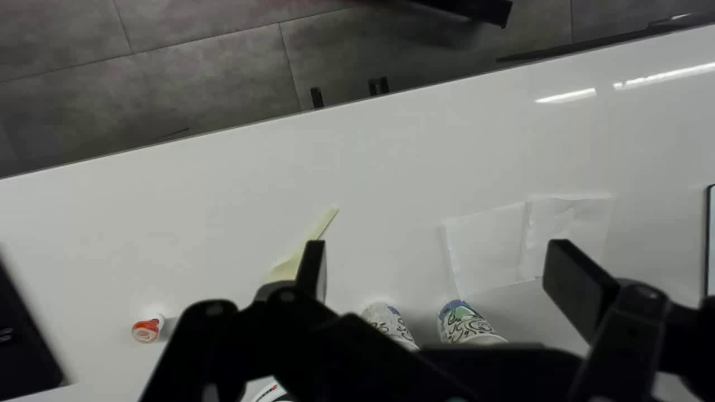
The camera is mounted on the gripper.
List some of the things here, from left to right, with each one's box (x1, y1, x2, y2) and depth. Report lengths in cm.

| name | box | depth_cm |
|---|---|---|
| patterned paper cup | [437, 300, 507, 345] | 52.8 |
| white paper napkin | [442, 197, 614, 296] | 57.8 |

